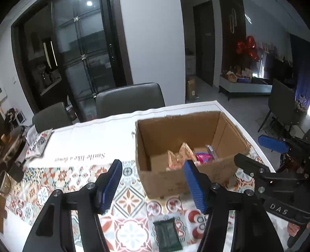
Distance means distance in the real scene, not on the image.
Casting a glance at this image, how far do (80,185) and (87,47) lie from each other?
1343 mm

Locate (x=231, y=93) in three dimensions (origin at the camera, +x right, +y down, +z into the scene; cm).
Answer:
(146.9, -62.9, 201.2)

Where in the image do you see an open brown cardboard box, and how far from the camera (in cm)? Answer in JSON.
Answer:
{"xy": [187, 152], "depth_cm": 34.9}

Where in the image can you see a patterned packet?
[38, 142]

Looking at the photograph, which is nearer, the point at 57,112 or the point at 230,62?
the point at 57,112

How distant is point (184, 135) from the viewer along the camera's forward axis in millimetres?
346

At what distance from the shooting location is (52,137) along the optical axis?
53.8 centimetres

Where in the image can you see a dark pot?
(11, 144)

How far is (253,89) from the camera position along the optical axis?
75.31 inches

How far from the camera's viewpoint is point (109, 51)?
1082mm

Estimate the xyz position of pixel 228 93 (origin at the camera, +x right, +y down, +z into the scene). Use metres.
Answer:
(1.412, -0.632, 2.019)

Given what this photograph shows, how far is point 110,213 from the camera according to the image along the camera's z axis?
10.13 inches

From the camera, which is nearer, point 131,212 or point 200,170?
point 200,170

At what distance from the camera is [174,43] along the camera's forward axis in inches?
41.83

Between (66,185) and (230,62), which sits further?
(230,62)

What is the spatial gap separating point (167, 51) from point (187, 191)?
1252 millimetres

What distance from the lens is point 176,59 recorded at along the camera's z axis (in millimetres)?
1183

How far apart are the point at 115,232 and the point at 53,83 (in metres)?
2.868

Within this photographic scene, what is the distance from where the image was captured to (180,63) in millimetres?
1215

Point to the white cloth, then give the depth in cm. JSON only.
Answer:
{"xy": [80, 158], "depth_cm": 41.6}

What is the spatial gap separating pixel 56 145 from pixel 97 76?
1.032 m
